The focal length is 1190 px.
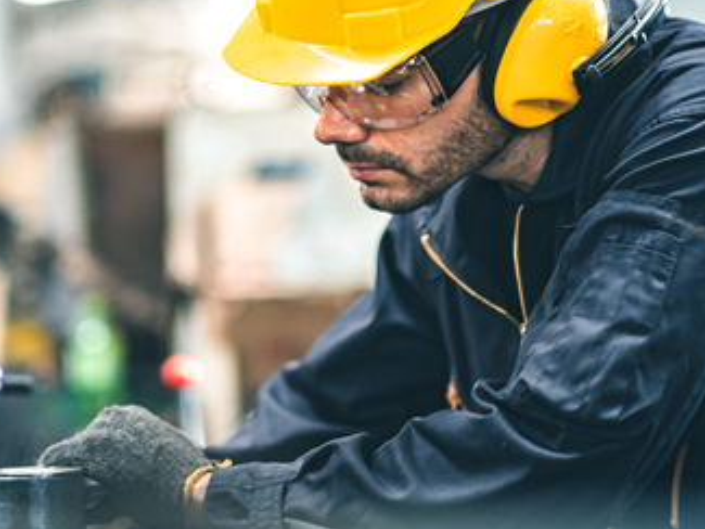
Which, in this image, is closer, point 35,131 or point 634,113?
point 634,113

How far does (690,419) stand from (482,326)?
1.17 ft

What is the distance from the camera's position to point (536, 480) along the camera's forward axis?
1103mm

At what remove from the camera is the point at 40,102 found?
729 centimetres

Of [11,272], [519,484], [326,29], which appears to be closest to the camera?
[519,484]

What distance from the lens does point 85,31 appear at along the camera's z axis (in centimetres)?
1329

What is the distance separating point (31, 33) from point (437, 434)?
12.3 meters

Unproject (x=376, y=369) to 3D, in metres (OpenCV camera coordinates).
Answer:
(0.03, 0.14, 1.61)

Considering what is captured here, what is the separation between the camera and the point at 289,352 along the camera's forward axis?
4.42 metres

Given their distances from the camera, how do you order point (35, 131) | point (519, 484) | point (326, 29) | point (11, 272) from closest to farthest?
point (519, 484) < point (326, 29) < point (11, 272) < point (35, 131)

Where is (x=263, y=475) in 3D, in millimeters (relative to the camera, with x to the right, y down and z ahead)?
(-92, 217, 1234)

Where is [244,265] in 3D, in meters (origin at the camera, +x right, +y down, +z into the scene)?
(-0.41, 0.00, 4.44)

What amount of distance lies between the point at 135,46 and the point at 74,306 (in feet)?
27.6

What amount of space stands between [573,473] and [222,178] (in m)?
3.63

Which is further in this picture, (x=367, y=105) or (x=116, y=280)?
(x=116, y=280)

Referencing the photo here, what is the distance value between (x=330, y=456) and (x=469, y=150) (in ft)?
1.26

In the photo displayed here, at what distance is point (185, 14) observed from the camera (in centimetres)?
1351

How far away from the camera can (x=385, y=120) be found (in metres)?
1.36

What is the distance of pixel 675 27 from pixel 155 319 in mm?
3824

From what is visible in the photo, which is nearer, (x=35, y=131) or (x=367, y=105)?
(x=367, y=105)

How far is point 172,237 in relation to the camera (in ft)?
15.2

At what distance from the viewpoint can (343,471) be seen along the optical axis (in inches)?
46.8

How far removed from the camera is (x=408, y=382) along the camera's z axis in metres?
1.62
